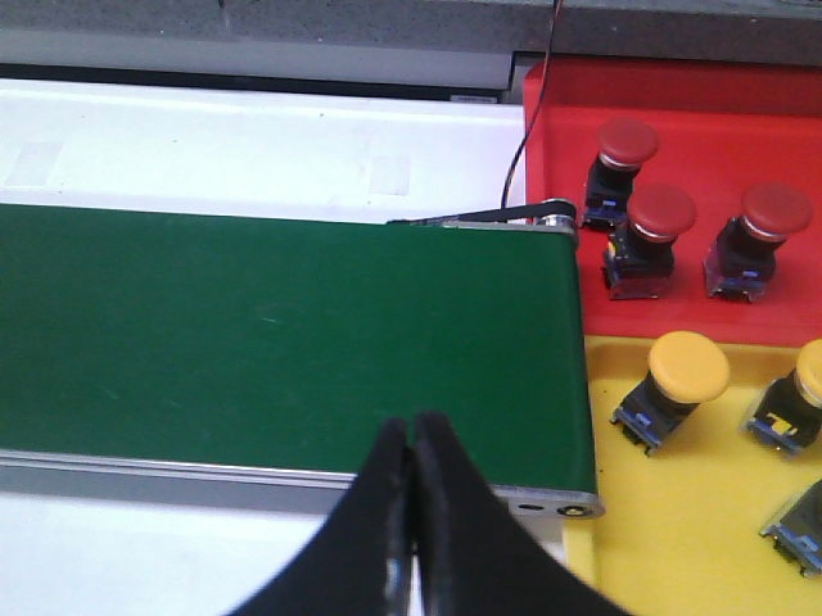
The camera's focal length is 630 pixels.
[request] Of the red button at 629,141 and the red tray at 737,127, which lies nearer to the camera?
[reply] red button
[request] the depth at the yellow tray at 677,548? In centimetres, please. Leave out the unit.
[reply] 33.3
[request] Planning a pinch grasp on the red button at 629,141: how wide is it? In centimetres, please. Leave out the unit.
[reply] 3.5
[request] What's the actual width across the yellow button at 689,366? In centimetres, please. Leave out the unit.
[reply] 3.7
